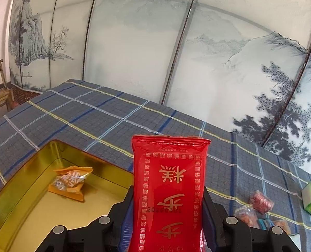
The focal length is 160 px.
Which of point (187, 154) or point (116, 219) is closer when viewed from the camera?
point (116, 219)

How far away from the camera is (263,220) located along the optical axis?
206mm

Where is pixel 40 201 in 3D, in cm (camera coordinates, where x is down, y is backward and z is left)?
(11.3, -18.8, 19.2)

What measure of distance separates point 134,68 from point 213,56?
350 mm

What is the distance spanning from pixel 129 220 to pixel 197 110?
644 millimetres

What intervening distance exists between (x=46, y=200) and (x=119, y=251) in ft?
0.73

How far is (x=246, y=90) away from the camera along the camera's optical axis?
0.55 m

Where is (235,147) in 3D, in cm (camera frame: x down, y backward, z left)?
(6.0, -42.7, -23.6)

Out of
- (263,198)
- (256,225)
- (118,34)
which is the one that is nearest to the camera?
(256,225)

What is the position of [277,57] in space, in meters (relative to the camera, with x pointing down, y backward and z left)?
(-0.286, -0.435, -0.452)

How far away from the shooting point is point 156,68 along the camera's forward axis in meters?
0.67

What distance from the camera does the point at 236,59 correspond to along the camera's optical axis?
51.8cm

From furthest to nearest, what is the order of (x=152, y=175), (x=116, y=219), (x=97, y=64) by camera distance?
1. (x=97, y=64)
2. (x=152, y=175)
3. (x=116, y=219)

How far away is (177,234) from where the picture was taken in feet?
0.27

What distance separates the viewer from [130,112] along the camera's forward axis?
47.5 centimetres

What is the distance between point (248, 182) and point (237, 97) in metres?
0.38

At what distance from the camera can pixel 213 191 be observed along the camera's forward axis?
28.1 centimetres

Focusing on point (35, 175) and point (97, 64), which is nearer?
point (35, 175)

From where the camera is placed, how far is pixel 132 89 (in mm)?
752

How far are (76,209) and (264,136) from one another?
2.375 feet

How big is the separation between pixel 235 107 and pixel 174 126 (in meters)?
0.32

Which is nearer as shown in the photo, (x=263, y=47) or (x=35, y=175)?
(x=35, y=175)

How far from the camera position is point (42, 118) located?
1.211ft
